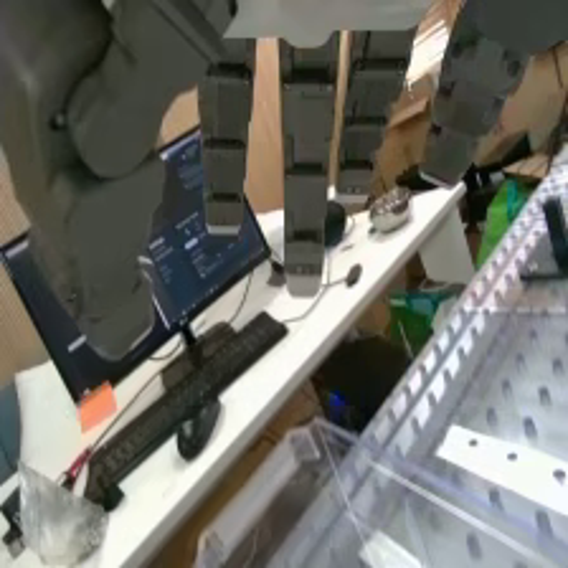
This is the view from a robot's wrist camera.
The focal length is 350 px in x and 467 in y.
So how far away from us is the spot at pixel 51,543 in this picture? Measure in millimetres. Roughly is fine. 454 millimeters
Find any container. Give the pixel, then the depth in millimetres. 341,500, 236 millimeters
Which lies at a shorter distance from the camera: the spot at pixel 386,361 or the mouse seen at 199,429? the mouse seen at 199,429
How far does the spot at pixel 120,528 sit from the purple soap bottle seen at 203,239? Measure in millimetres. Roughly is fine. not in the image
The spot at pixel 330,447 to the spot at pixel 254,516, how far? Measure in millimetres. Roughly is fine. 58 millimeters
